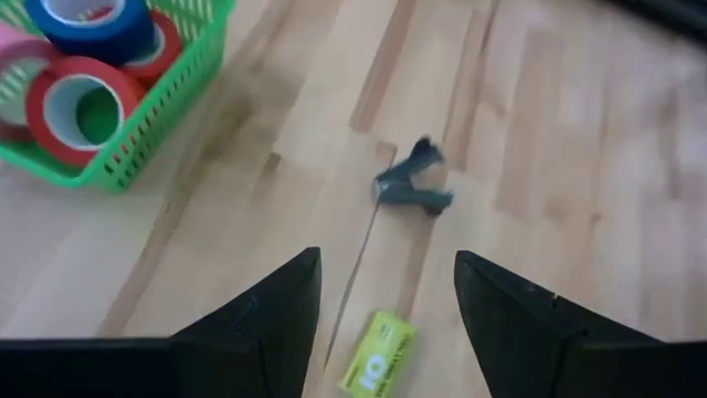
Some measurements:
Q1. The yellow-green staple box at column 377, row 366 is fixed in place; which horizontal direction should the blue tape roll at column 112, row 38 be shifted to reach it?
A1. Right.

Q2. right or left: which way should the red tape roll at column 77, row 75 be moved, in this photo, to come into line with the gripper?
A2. Right.

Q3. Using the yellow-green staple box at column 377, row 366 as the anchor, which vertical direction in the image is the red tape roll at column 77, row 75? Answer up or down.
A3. Up.

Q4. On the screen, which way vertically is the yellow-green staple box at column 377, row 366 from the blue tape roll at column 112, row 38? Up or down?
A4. Down.

